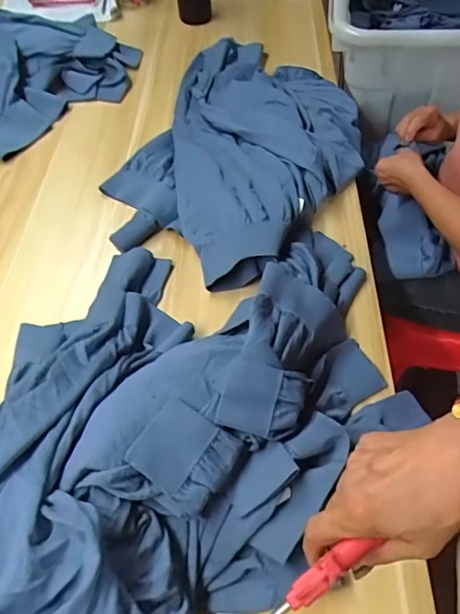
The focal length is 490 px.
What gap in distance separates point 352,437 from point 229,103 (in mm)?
640

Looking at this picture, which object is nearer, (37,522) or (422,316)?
(37,522)

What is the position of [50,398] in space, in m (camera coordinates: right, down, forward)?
(-0.185, 0.094, 0.525)

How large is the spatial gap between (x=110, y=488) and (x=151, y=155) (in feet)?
1.896

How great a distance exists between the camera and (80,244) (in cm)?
78.7

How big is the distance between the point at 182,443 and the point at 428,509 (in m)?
0.250

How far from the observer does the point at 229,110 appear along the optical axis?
874mm

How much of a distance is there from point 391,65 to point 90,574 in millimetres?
1017

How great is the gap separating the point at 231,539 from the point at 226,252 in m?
0.365

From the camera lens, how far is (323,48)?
1054 mm

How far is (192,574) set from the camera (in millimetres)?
487

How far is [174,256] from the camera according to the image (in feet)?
2.431

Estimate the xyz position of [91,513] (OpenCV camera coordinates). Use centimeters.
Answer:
(-11.9, 17.7, 44.0)

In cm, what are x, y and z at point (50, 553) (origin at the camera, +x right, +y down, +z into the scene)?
(-14.9, 20.5, 43.1)

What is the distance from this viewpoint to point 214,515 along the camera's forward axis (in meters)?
0.498

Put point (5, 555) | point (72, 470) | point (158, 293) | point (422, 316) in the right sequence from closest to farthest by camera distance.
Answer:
point (5, 555)
point (72, 470)
point (158, 293)
point (422, 316)

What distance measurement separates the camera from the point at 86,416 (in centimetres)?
51.3

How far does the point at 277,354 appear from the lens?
1.804ft

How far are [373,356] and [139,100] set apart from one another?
2.273ft

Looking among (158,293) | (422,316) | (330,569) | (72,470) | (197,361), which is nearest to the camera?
(330,569)

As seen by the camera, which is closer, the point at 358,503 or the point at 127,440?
the point at 358,503

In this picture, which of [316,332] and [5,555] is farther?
[316,332]

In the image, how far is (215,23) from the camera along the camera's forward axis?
1.139 metres
